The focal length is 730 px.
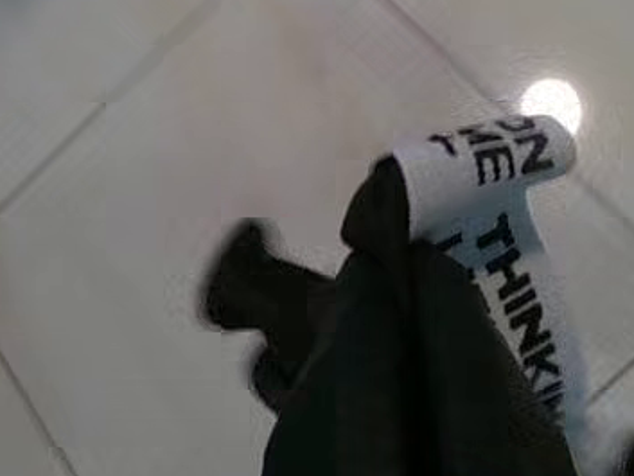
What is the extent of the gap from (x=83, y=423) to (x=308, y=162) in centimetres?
36.5

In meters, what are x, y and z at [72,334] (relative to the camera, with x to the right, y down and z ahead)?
(-0.266, 0.105, 0.812)

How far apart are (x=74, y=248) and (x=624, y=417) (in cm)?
58.5

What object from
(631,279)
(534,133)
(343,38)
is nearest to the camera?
(534,133)

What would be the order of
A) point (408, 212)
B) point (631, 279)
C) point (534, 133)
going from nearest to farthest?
point (408, 212), point (534, 133), point (631, 279)

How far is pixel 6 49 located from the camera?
0.881 meters

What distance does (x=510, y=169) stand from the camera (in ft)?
0.406

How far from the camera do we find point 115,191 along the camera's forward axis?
2.674 ft

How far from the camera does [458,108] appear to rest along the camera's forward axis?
0.689 meters

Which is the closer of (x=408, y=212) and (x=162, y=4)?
(x=408, y=212)

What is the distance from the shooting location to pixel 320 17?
755mm

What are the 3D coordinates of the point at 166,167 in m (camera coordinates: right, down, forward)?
(-0.164, -0.077, 0.797)

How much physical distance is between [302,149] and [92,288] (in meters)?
0.282

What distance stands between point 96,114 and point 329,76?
0.926ft

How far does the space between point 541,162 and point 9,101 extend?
860 mm

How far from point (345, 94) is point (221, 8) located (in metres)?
0.187

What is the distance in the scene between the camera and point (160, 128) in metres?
0.804

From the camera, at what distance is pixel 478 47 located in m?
0.693

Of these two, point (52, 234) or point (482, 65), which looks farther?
point (52, 234)

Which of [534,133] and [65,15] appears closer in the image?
[534,133]

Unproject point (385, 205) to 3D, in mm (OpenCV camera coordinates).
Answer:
(10, -5, 104)

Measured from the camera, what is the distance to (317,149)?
2.405 feet

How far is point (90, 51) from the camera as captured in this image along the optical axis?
845 millimetres
